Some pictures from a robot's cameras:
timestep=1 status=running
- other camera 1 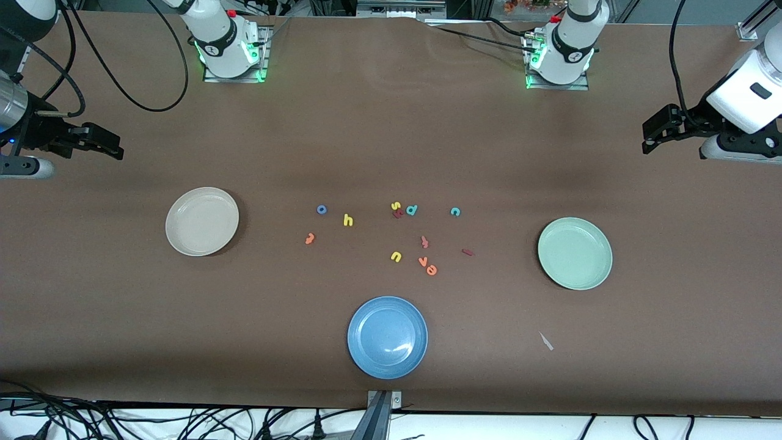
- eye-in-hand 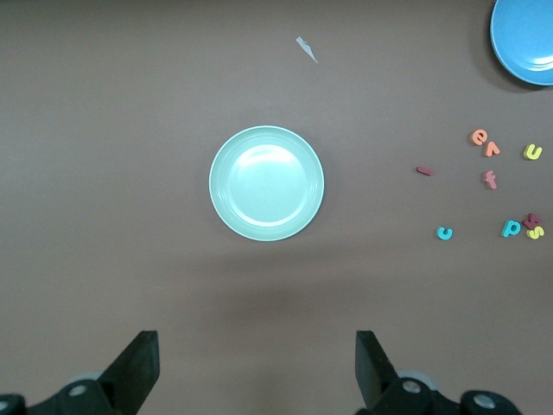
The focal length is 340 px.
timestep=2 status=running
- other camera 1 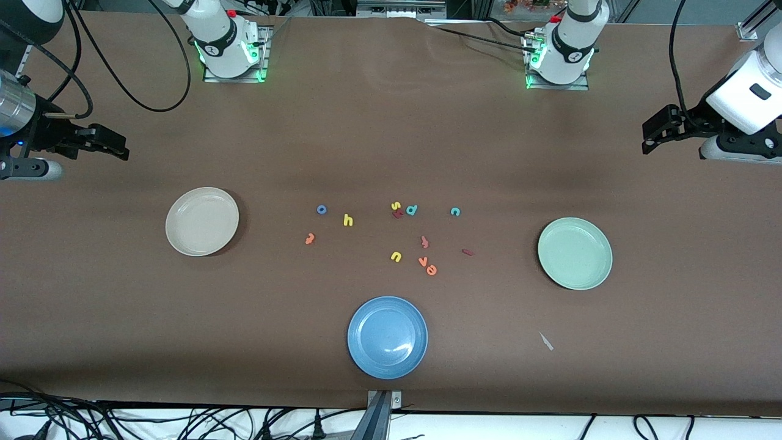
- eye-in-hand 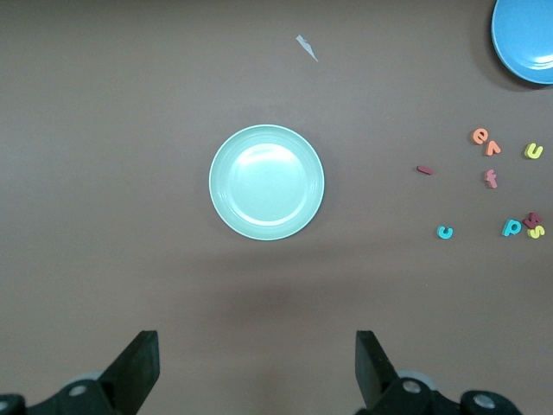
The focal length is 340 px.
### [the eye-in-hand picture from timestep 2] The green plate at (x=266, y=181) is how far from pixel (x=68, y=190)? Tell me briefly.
Somewhere around 35.9 centimeters.

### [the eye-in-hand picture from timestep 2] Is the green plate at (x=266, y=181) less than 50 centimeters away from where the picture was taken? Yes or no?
No

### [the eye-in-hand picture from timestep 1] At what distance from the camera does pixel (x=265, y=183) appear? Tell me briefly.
It's about 59.4 centimeters away.

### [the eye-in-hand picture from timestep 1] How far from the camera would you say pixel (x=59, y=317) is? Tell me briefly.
It's roughly 62.8 centimeters from the lens.

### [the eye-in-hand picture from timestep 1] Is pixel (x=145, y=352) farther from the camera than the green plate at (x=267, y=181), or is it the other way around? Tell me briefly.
I think the green plate at (x=267, y=181).

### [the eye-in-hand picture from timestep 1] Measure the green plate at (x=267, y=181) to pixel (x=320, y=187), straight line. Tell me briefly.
Close to 9.3 centimeters.

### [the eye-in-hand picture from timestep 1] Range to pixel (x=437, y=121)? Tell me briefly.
58.5 centimeters, roughly.

